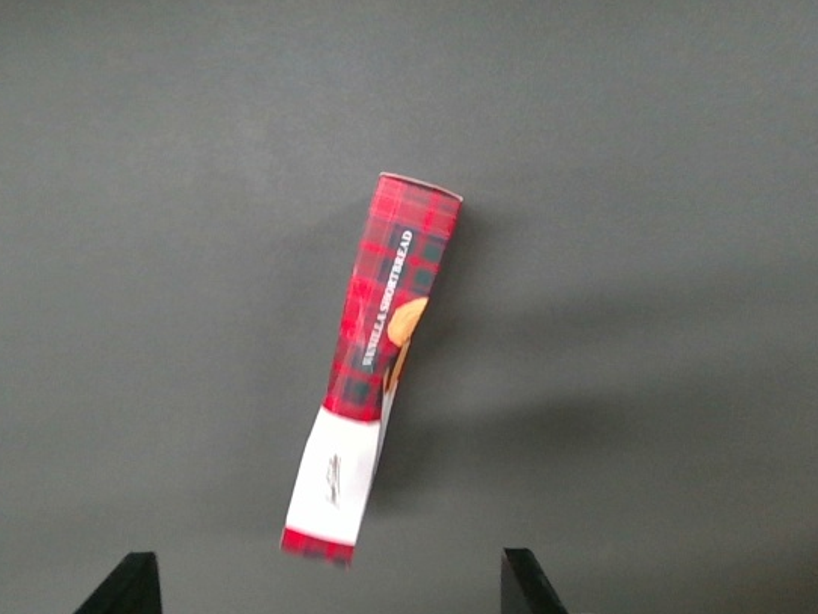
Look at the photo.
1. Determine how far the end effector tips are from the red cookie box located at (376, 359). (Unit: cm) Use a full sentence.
The gap between the jaw tips and the red cookie box is about 13.9cm.
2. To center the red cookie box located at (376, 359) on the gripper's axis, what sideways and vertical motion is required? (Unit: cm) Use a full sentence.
To line the gripper up with the red cookie box located at (376, 359) in its own frame, it should move 1.6cm to the right and 3.4cm up.
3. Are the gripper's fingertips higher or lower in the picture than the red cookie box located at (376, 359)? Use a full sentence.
The gripper's fingertips are lower in the picture.
